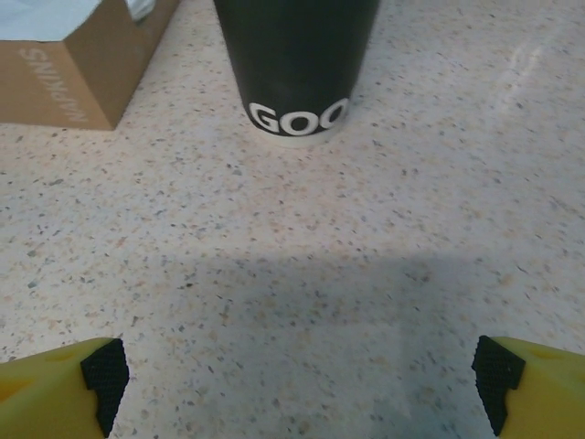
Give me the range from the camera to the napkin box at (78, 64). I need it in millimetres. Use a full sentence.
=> The distance between the lens and the napkin box at (78, 64) is 182 mm.
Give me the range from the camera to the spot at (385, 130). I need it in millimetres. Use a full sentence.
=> The distance between the lens and the spot at (385, 130) is 220 mm.
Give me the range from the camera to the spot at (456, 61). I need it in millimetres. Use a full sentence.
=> The distance between the lens and the spot at (456, 61) is 255 mm.
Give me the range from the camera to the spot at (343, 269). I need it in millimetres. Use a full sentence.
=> The distance between the lens and the spot at (343, 269) is 172 mm.
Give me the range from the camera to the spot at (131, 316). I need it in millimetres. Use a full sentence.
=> The distance between the lens and the spot at (131, 316) is 160 mm.
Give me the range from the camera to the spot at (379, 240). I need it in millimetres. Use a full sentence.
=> The distance between the lens and the spot at (379, 240) is 180 mm.
